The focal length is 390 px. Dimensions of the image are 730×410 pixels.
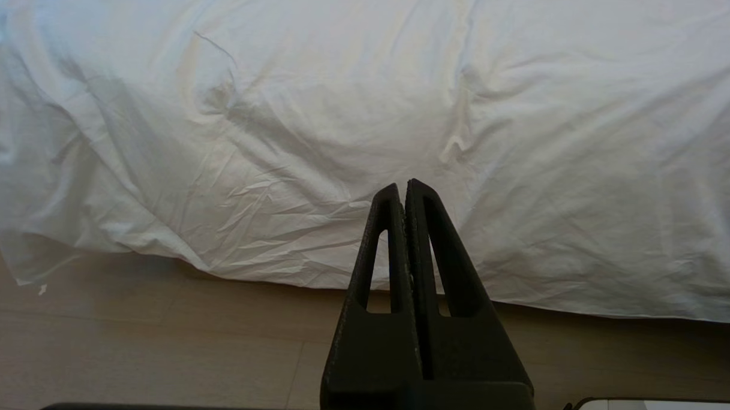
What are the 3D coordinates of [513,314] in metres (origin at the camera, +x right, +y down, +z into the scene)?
(0.315, 0.235, 0.835)

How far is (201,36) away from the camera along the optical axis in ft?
1.79

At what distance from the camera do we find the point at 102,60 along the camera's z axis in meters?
0.54

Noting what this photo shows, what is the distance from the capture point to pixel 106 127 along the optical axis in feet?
1.84

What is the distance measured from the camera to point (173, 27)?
0.56 m

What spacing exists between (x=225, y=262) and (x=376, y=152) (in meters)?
0.30

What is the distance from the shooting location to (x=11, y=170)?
0.60 meters

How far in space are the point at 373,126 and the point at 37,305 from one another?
3.249 feet

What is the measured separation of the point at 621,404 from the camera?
18.64 inches

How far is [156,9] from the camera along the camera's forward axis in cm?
58.3

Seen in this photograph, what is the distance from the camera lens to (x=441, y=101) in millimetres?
463

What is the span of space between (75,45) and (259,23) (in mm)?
255

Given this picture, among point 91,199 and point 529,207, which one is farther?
point 91,199

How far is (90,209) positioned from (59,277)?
522 mm

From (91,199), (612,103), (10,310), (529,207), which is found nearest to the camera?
(612,103)

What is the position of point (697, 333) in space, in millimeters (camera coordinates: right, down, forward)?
(657, 255, 769)

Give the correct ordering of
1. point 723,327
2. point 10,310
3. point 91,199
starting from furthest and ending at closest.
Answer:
point 10,310
point 723,327
point 91,199

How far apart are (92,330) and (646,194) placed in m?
1.07

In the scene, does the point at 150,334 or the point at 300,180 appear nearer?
the point at 300,180

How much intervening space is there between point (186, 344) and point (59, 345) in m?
0.29

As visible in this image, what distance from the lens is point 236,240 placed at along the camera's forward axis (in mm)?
584

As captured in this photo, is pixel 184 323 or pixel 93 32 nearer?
pixel 93 32

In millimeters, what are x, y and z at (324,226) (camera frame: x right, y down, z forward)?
(-56, 30, 549)
